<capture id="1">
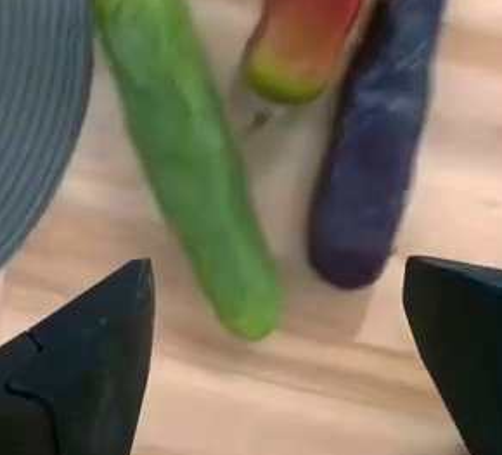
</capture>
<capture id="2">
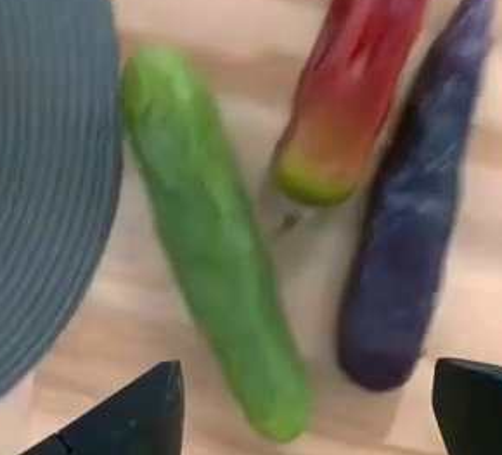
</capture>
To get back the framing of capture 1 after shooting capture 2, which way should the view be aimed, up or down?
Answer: Down
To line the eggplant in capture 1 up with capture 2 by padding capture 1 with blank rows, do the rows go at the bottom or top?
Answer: Top
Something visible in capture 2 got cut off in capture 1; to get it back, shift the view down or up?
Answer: Up
